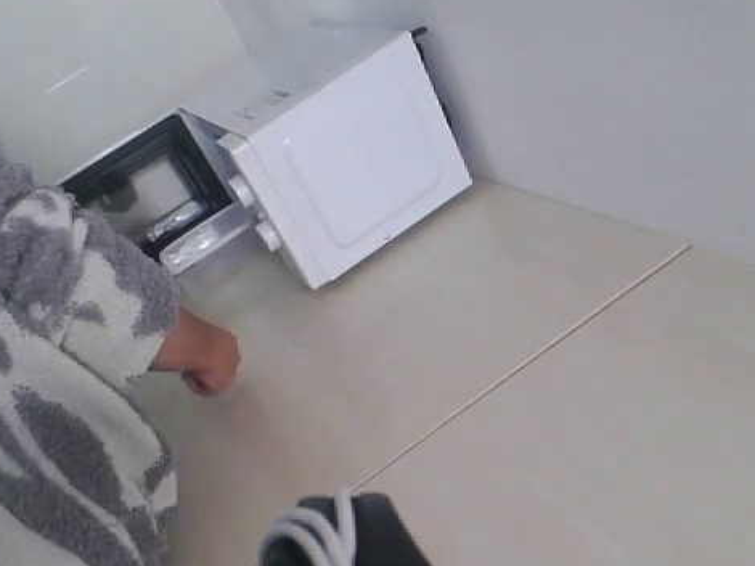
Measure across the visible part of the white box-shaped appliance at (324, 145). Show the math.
Physical size ≈ 31.8 cm
Edges: (242, 200), (428, 77)
Size in the image = √((428 - 242)² + (200 - 77)²) = 223 px
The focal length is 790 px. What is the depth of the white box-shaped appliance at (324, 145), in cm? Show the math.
Depth = focal length · physical size / size in the image = 790 · 31.8 / 223 = 112.7 cm
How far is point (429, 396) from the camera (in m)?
0.890
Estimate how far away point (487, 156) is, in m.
1.178
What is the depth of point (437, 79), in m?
1.171
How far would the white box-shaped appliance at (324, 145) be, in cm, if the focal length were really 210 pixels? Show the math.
Depth = focal length · physical size / size in the image = 210 · 31.8 / 223 = 29.9 cm
